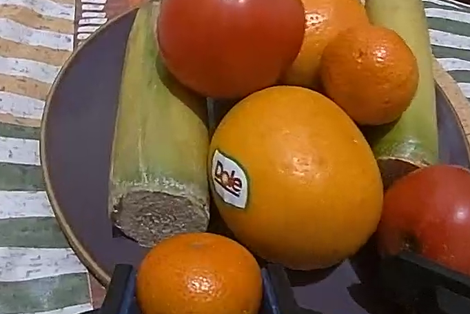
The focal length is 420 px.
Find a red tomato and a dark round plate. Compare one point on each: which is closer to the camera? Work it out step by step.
Red tomato: pixel (229, 21), depth ≈ 12.2 cm
Dark round plate: pixel (80, 114), depth ≈ 17.0 cm
Comparison: 12.2 < 17.0
Answer: red tomato
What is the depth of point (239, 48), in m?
0.126
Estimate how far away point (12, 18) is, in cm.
19.3
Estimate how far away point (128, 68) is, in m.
0.164
